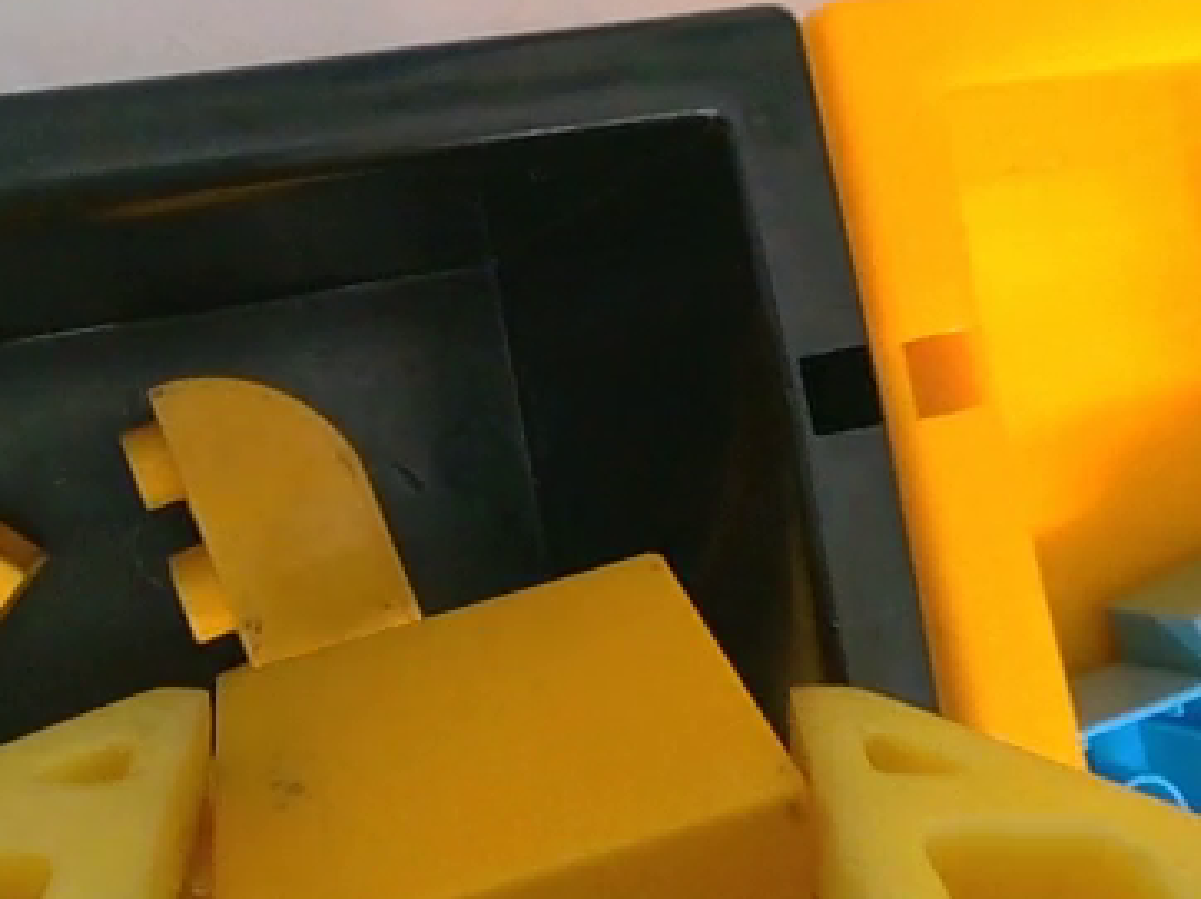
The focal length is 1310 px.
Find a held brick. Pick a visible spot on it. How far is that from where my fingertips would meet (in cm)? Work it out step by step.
Where the fingertips would meet: at (501, 765), depth ≈ 9.4 cm
Held brick: at (512, 764), depth ≈ 8.3 cm
Ahead = object depth − fingertip depth = 8.3 − 9.4 = -1.1 cm
Right of the fingertips ≈ 0.1 cm
Down from the fingertips ≈ -0.4 cm
Distance = √(ahead² + right² + down²) = √((-1.1)² + 0.1² + (-0.4)²) = 1.2 cm
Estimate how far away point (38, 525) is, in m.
0.166
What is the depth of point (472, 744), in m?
0.085
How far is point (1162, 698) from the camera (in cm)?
17.7
